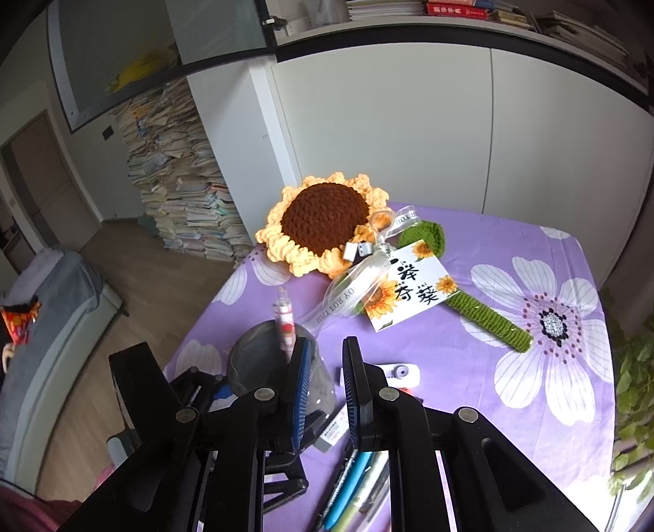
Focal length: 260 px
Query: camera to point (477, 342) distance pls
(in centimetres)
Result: 25.0
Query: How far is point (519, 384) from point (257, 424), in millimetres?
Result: 275
